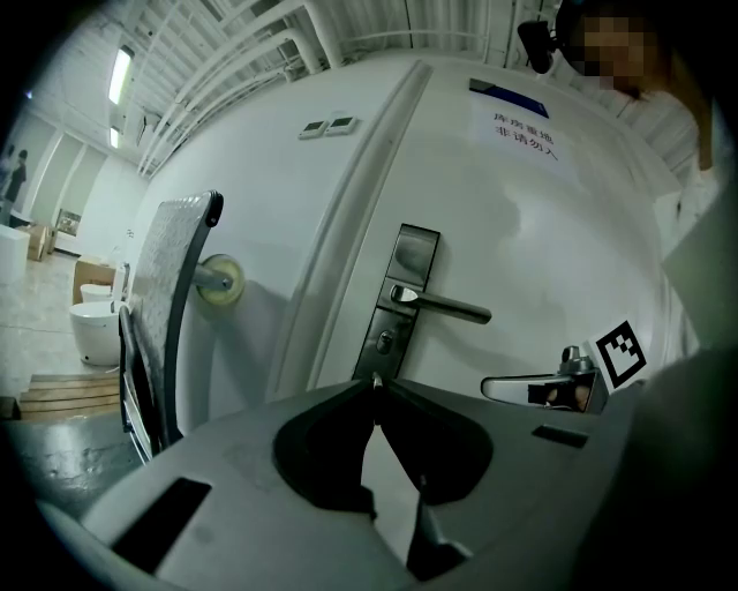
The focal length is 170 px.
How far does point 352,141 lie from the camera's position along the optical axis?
1.247 feet

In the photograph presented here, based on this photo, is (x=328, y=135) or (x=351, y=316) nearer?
(x=351, y=316)

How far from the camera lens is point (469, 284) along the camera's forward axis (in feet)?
0.85

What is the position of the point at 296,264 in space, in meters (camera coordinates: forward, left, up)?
(0.362, 0.164, 0.066)

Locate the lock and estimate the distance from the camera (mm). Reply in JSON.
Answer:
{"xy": [401, 294], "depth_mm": 220}

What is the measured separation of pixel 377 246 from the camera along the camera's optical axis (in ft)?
0.97

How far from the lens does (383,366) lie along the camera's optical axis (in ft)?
0.86

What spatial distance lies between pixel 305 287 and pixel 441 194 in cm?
31.6

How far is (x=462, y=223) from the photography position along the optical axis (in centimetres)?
27.3

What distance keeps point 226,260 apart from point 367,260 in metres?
0.33

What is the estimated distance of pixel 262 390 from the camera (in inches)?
13.68

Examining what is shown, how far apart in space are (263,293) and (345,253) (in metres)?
0.23

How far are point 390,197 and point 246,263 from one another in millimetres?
397

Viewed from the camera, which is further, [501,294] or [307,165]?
[307,165]

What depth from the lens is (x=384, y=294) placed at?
0.27 m

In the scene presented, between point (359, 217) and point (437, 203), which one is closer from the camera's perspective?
point (437, 203)

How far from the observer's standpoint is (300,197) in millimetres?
389

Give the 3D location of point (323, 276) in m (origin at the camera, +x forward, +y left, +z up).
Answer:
(0.324, 0.092, 0.035)
